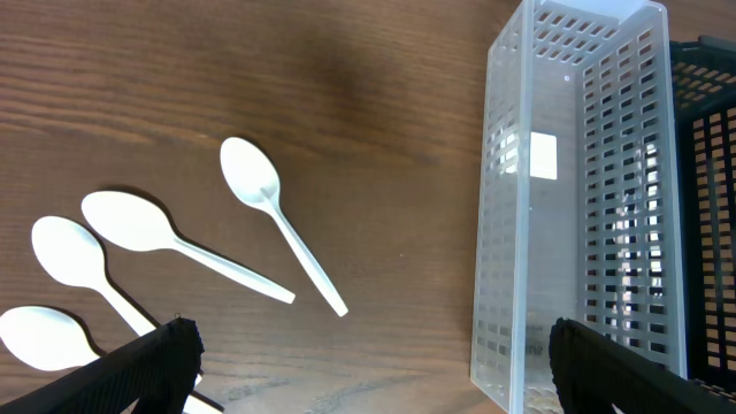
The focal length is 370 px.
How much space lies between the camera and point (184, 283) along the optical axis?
0.287m

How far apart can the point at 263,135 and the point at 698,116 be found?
1.396 feet

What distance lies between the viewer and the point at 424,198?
0.338m

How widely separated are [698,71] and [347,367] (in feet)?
1.337

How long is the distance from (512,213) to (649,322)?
5.24 inches

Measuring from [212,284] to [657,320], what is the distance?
1.104 feet

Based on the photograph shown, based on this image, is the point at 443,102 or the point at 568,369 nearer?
the point at 568,369

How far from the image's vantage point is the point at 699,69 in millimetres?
336

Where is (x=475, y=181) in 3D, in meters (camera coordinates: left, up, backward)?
(-0.098, 0.025, -0.351)

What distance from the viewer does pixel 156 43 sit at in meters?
0.315

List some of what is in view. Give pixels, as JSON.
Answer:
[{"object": "clear container", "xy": [575, 173]}]

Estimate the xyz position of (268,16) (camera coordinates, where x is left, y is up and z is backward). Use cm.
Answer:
(9.4, 17.4, -33.9)

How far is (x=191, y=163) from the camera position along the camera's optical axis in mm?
304

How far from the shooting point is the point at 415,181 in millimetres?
339

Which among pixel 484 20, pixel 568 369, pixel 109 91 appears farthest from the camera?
pixel 484 20

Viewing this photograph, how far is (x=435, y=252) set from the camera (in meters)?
0.331

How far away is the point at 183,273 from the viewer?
0.288 m

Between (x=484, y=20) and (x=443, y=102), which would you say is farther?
(x=484, y=20)
